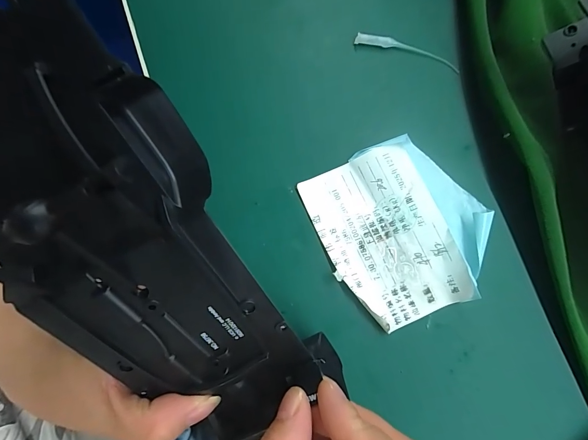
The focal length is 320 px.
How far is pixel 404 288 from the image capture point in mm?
183

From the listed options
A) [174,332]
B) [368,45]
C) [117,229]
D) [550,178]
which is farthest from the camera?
[368,45]

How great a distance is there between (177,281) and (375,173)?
0.424ft

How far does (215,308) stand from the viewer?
0.378 ft

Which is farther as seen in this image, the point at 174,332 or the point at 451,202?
the point at 451,202

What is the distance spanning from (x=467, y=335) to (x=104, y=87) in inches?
7.93

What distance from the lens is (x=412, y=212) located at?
0.605ft

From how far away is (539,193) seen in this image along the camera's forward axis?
174 mm

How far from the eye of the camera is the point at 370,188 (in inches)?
7.54

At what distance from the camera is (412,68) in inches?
8.28

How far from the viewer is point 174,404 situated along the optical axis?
0.126 m

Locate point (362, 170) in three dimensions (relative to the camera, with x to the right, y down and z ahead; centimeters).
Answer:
(4.1, -2.9, 19.2)

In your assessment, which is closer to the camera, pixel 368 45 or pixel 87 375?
pixel 87 375

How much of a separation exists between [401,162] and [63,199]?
0.164m

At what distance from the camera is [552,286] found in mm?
179

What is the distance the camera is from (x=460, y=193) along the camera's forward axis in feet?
0.634

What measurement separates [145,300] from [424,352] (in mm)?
148

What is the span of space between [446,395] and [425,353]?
0.024m

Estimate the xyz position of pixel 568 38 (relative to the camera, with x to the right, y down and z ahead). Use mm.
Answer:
(156, -103, 183)

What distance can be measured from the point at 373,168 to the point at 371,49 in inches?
3.35

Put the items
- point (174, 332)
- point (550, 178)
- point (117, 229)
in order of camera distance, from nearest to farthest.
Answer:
point (117, 229) < point (174, 332) < point (550, 178)

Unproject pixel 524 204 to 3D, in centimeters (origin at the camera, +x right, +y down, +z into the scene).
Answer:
(13.1, -0.9, 18.2)

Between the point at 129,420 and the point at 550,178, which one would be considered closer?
the point at 129,420
